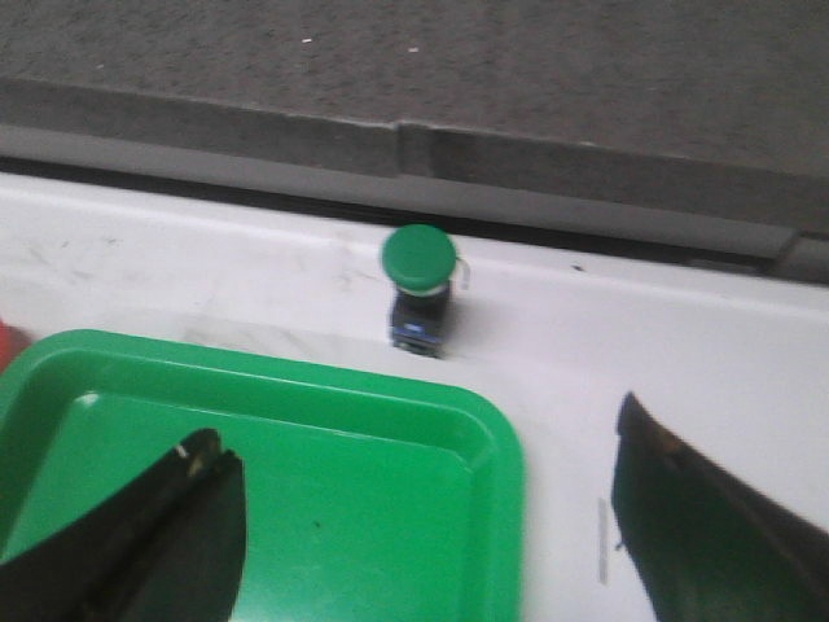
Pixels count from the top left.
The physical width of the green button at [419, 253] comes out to 3 centimetres.
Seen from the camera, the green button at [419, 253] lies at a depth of 31 centimetres.
